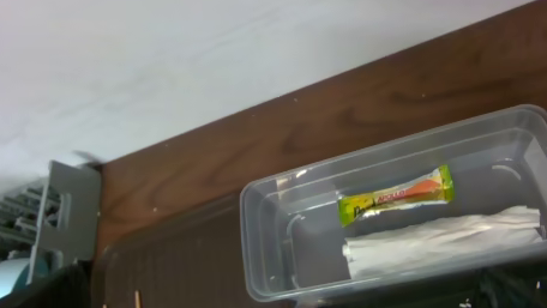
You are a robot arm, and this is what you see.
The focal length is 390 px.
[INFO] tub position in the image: (x=269, y=242)
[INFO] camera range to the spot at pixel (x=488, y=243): 397 millimeters
